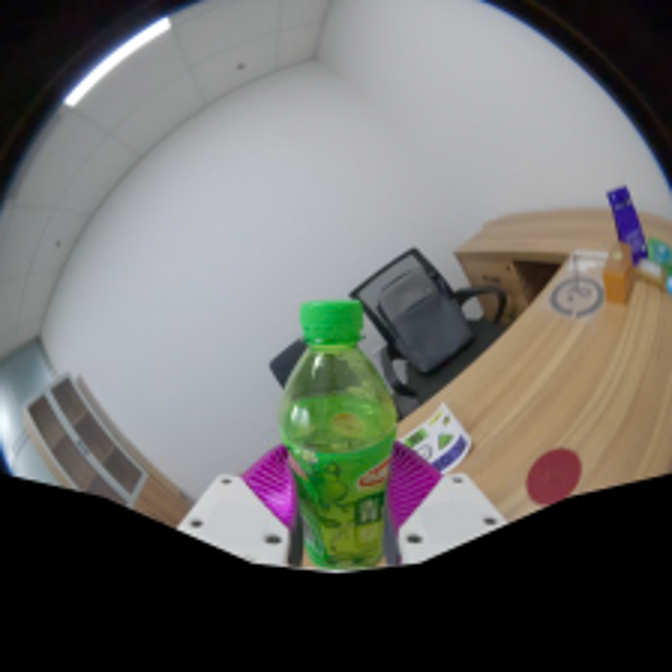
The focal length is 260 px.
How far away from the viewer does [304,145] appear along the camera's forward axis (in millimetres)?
1283

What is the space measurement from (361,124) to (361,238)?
0.823 m

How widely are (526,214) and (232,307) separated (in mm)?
1715

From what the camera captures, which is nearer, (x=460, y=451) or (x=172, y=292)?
(x=460, y=451)

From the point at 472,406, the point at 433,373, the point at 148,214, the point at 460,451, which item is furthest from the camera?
the point at 148,214

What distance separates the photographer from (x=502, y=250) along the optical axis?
2.733 feet

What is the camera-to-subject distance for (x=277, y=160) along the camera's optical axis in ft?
4.221

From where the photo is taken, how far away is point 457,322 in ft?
3.430

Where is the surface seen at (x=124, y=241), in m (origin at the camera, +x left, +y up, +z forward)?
(1.444, 0.630, 1.224)

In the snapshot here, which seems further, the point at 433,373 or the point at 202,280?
the point at 202,280

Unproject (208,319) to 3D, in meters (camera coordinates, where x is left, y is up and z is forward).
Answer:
(0.791, 0.092, 1.467)

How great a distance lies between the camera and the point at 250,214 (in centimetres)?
135.2

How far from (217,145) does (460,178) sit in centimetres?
152.7

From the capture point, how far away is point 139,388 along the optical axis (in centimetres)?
149.5

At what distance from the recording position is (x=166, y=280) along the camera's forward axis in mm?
1360

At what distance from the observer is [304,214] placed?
4.599 feet

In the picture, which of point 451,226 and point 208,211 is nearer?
point 208,211

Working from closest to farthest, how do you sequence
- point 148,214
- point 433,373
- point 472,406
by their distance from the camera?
point 472,406 < point 433,373 < point 148,214

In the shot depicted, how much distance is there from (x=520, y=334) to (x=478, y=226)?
1.330 metres

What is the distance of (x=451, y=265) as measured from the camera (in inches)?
62.87

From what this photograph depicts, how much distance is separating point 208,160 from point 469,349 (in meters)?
1.794

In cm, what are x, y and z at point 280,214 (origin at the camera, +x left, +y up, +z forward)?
(33.1, 69.4, 138.0)

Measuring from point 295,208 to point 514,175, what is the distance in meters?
1.223
